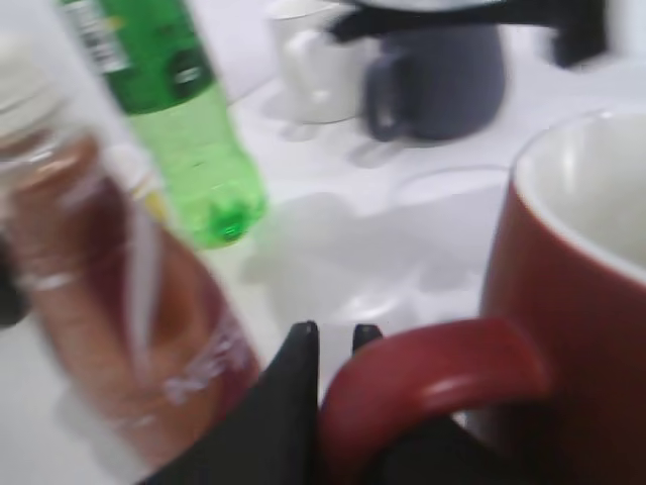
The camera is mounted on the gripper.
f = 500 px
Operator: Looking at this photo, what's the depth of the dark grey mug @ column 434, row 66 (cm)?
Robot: around 30.9 centimetres
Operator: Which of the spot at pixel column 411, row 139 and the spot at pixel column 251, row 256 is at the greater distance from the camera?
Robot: the spot at pixel column 411, row 139
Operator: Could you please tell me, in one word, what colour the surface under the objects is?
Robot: White
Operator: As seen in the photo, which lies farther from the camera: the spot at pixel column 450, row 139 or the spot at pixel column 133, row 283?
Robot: the spot at pixel column 450, row 139
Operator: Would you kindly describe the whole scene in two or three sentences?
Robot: A large red mug is close to the camera on the right, with dark gripper fingertips visible near its handle. On the left are a bottle of reddish-brown contents with a pale cap and a green bottle, both appearing tilted in the view. A white mug and a dark grey-blue mug stand further back on a pale, shiny surface, and the image is rather blurry.
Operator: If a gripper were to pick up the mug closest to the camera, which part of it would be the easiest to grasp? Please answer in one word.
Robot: Handle
